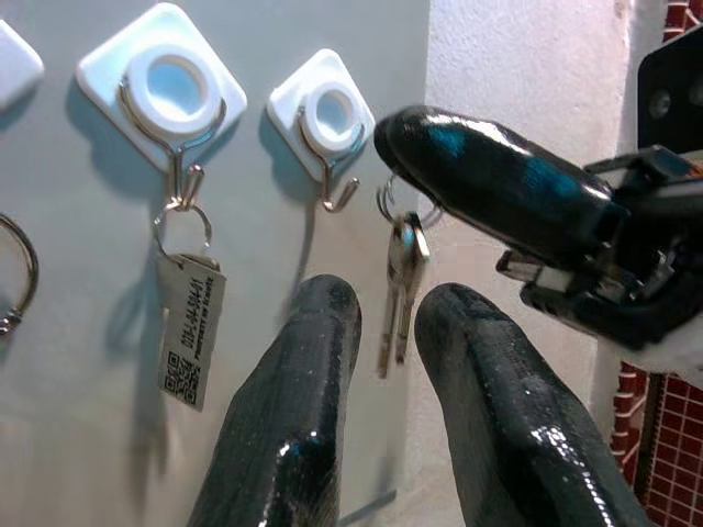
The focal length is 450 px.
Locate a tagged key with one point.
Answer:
(189,342)

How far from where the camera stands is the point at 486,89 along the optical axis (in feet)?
0.827

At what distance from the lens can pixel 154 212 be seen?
0.143 meters

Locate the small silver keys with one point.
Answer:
(398,280)

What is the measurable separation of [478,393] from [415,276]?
8.6 cm

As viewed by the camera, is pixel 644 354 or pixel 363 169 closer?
pixel 644 354

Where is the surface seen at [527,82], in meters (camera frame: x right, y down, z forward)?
(0.108, -0.112, 0.278)

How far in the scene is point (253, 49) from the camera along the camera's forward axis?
15.6 cm

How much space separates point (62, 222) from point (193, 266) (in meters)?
0.040

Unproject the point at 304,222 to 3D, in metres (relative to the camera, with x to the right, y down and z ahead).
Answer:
(-0.020, -0.016, 0.182)

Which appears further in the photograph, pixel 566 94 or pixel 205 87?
pixel 566 94

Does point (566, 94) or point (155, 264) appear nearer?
point (155, 264)

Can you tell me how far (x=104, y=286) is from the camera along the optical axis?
0.138m

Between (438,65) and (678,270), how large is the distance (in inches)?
5.77

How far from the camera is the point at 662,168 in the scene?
0.448 feet

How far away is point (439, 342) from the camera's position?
0.089 metres

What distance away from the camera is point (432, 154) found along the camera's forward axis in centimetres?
13.4

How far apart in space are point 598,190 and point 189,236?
13.2 cm

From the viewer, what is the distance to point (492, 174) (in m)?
0.134
